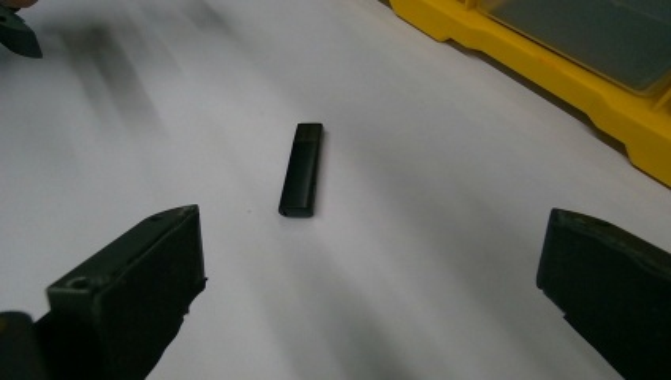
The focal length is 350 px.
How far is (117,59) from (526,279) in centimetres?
33.0

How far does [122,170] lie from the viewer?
0.707 feet

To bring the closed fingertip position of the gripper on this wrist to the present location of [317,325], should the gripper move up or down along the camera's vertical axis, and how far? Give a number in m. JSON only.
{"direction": "down", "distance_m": 0.054}

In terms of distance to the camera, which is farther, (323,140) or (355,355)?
(323,140)

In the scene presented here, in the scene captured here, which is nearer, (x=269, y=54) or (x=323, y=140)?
(x=323, y=140)

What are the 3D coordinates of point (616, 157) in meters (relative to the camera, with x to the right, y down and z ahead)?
(0.153, -0.018, 0.186)

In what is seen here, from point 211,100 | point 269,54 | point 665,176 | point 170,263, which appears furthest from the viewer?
point 269,54

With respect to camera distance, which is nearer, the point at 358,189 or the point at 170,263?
the point at 170,263

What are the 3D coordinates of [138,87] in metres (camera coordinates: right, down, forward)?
(-0.149, -0.077, 0.259)

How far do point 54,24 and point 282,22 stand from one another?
0.223 meters

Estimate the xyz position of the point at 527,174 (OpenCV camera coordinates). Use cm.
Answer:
(10.4, -0.8, 18.5)

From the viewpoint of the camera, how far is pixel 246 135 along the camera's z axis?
221 mm

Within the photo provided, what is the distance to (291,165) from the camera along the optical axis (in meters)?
0.193

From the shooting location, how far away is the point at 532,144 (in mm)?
195

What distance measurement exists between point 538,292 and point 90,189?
251 millimetres

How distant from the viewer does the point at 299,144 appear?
0.201 metres

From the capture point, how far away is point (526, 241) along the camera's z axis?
0.541 ft

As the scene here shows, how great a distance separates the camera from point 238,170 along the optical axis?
0.206 meters

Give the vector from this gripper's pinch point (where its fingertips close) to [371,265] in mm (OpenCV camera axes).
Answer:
(9, 30, 53)

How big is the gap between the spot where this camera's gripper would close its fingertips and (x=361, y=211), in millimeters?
70

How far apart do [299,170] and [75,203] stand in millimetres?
139

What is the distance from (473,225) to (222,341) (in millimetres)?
131

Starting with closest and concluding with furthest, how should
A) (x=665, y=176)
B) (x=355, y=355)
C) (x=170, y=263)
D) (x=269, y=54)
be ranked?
(x=170, y=263), (x=355, y=355), (x=665, y=176), (x=269, y=54)

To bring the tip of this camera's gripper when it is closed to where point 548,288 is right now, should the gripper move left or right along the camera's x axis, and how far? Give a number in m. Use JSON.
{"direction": "right", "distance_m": 0.045}

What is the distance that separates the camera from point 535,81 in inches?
8.21

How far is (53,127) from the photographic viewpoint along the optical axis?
9.61 inches

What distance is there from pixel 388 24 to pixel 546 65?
0.405 ft
